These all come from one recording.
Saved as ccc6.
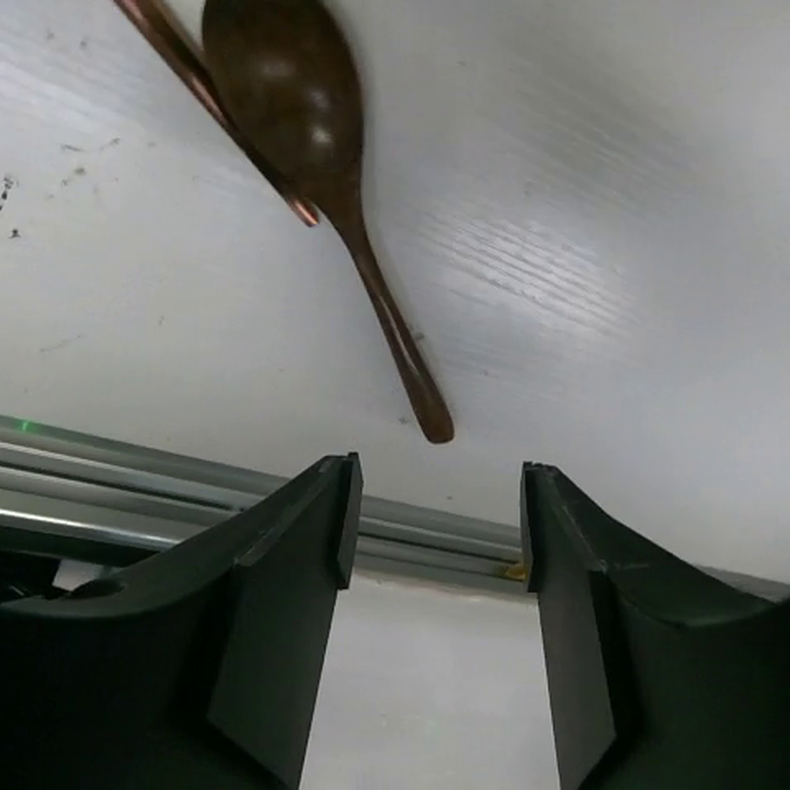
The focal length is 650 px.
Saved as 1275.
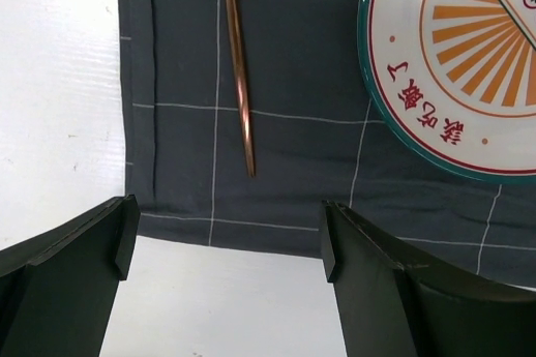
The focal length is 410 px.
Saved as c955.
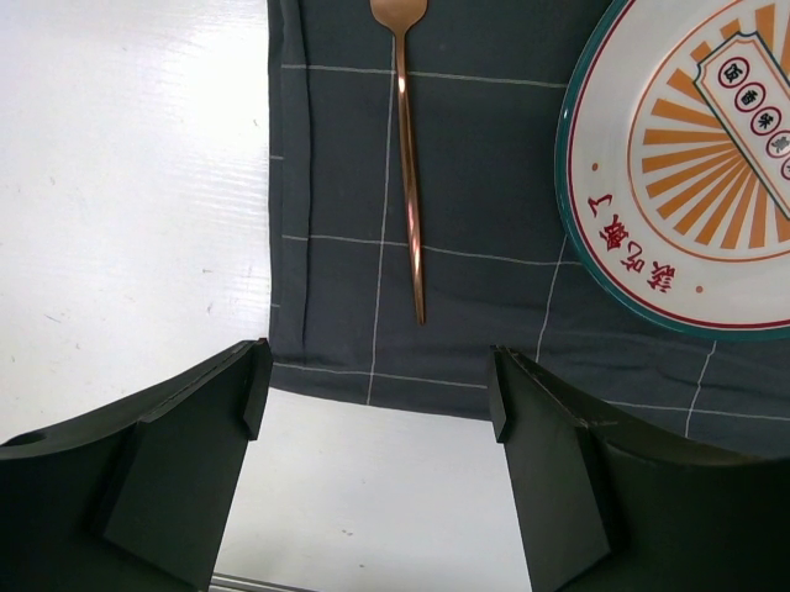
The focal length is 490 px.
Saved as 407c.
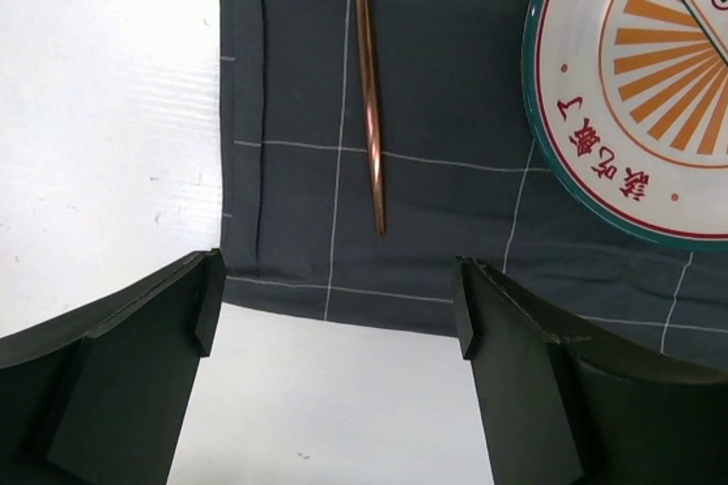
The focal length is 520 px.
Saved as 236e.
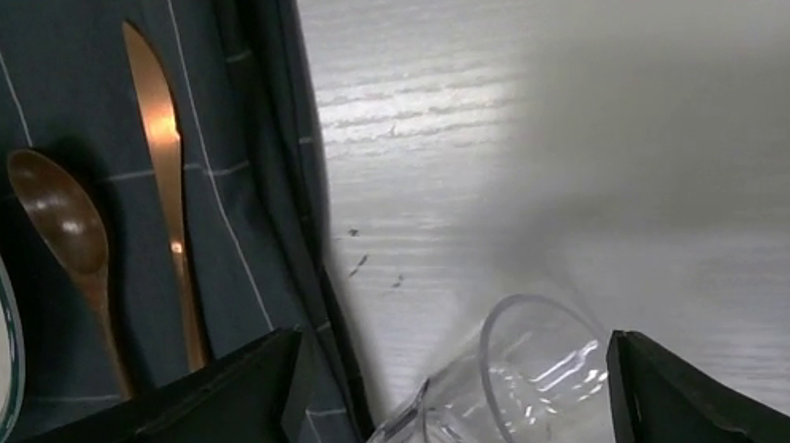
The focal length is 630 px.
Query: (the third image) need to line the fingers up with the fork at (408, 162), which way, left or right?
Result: Right
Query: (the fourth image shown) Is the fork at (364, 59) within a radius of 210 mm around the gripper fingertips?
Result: Yes
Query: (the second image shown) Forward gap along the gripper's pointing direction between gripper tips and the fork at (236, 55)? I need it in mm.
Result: 130 mm
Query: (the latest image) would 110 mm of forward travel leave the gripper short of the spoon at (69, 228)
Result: No
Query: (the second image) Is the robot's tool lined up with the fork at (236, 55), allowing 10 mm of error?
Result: No
